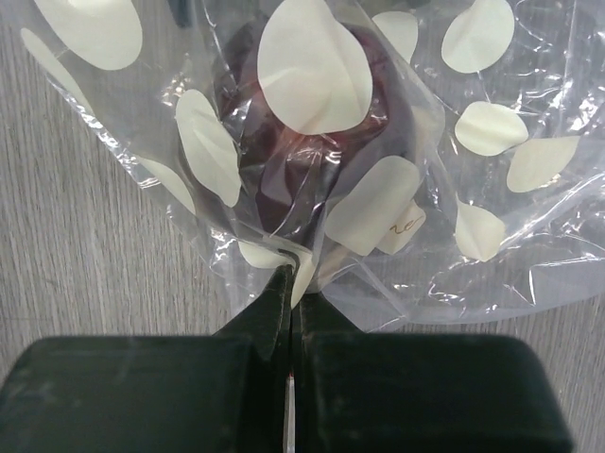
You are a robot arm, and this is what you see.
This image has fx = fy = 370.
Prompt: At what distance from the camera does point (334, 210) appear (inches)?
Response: ~4 inches

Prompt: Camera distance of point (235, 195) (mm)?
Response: ~90 millimetres

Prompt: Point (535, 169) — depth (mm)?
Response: ~154 millimetres

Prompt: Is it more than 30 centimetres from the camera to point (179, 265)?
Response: no

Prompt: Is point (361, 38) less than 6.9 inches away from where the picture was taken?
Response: yes

